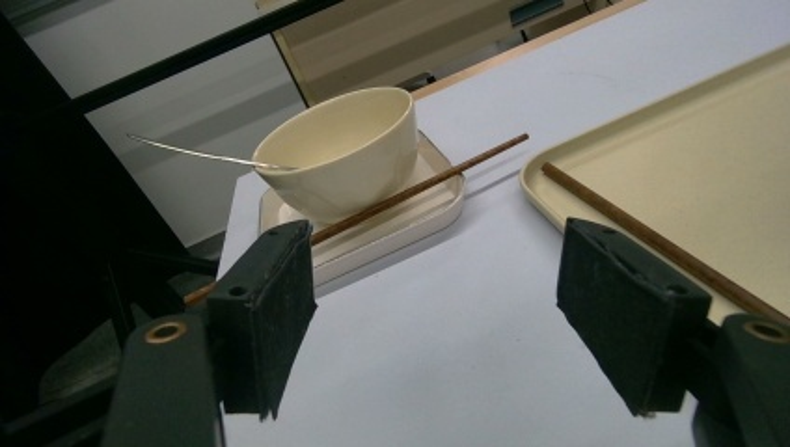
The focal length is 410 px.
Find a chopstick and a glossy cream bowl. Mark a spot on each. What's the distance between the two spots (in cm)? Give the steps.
Chopstick: at (721, 284), depth ≈ 16.8 cm
Glossy cream bowl: at (353, 155), depth ≈ 23.9 cm
Offset across the image ≈ 17.4 cm
Depth offset = 23.9 - 16.8 = 7.1 cm
Distance = sqrt(offset across the image^2 + depth offset^2) = sqrt(17.4^2 + 7.1^2) = 18.8 cm
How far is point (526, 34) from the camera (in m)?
1.53
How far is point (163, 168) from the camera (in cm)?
140.0
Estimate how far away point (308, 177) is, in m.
0.24
